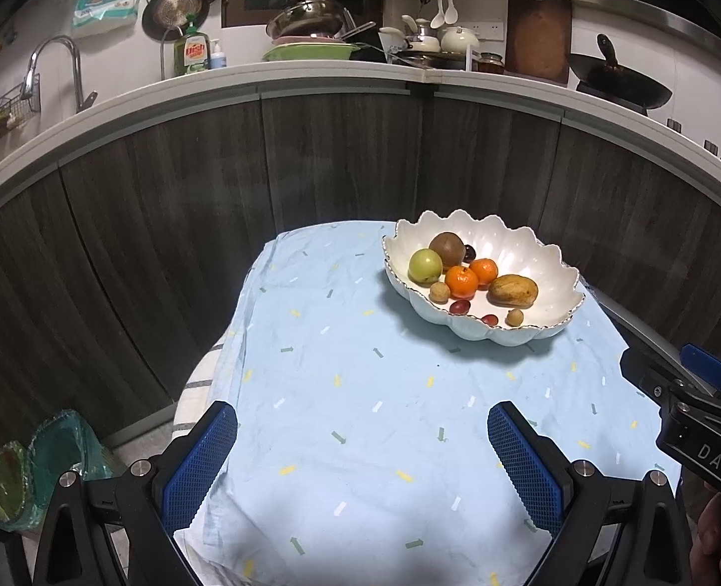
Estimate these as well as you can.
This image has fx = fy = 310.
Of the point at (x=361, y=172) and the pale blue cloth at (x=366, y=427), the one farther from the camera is the point at (x=361, y=172).
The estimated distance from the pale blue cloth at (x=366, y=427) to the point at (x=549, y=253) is 14.8in.
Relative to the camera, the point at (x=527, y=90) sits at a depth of 17.8in.
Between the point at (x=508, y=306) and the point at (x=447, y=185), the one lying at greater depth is the point at (x=447, y=185).
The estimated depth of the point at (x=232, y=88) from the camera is 16.8in.
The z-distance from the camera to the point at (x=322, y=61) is 18.8in.
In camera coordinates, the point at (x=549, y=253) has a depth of 16.2in.
